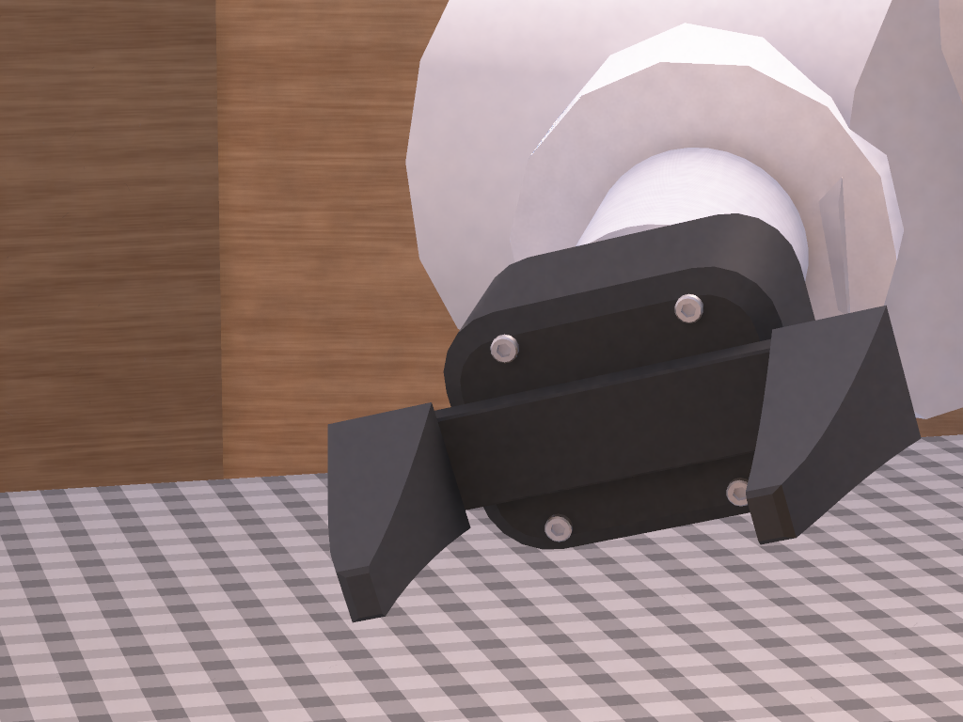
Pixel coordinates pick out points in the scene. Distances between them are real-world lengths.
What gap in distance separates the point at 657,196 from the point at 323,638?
0.637 metres

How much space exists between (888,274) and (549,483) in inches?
4.73

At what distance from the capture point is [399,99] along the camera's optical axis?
3341 millimetres

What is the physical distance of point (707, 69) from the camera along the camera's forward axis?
57.5 cm

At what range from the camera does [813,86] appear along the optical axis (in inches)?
22.87

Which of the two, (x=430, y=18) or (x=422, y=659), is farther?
(x=430, y=18)

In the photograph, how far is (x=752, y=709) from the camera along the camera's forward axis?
3.500 feet

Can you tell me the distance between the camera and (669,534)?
132.8 cm

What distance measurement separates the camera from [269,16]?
332.2 cm

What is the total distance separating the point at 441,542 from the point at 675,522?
0.046m

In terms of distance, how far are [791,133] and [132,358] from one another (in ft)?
9.275

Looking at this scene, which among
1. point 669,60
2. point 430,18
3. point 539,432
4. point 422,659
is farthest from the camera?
point 430,18

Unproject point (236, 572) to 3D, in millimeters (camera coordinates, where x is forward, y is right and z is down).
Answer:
(1260, -111, 95)

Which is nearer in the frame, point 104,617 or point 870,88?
point 870,88

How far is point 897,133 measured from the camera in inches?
23.35

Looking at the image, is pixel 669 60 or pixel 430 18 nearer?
pixel 669 60

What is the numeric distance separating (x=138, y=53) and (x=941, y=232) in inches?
108.22

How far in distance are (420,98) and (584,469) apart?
0.175 metres

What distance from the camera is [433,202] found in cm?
64.5

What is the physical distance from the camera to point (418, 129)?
64.4cm

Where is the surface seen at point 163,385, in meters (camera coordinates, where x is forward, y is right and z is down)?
(3.377, -0.385, 0.030)

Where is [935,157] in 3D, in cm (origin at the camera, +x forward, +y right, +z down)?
(60.8, 9.9, -4.4)

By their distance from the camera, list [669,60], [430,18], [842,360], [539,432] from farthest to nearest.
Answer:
[430,18], [669,60], [539,432], [842,360]
